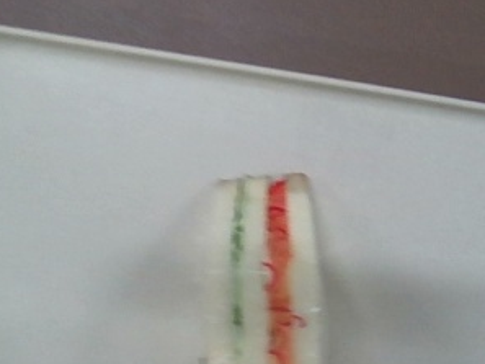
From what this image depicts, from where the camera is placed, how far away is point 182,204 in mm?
336

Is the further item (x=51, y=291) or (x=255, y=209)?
(x=51, y=291)

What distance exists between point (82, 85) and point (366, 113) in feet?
0.476

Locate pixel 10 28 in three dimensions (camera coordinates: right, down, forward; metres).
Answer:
(-0.114, -0.075, 0.330)

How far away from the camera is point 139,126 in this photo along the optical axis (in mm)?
334

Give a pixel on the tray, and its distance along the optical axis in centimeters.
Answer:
(48,236), 33.8 centimeters

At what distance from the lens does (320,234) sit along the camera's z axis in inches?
13.15

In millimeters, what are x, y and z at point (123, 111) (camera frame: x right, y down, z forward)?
(-60, -35, 333)

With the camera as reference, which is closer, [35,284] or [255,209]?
[255,209]

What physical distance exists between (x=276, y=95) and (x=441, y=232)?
114mm

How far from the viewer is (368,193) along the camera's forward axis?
1.092ft

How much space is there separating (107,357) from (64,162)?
0.107 m

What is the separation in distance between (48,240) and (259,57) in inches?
5.71

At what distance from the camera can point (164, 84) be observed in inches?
13.06

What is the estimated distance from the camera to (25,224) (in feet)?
1.110

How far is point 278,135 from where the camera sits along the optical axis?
1.089ft

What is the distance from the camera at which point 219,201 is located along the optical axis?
291mm
